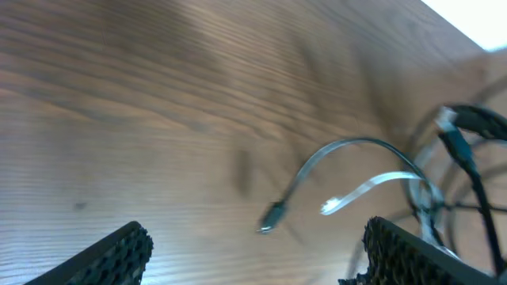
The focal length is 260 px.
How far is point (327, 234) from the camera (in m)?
0.371
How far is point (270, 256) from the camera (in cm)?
31.4
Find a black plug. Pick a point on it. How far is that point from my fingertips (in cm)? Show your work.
Where the fingertips would meet: at (252, 233), depth ≈ 9.5 cm
Black plug: at (275, 213), depth ≈ 32.1 cm
Forward = object depth - fingertip depth = 32.1 - 9.5 = 22.6 cm
Right of the fingertips ≈ 2.6 cm
Down from the fingertips ≈ 5.4 cm
Distance = sqrt(forward^2 + right^2 + down^2) = sqrt(22.6^2 + 2.6^2 + 5.4^2) = 23.4 cm
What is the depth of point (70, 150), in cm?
20.9
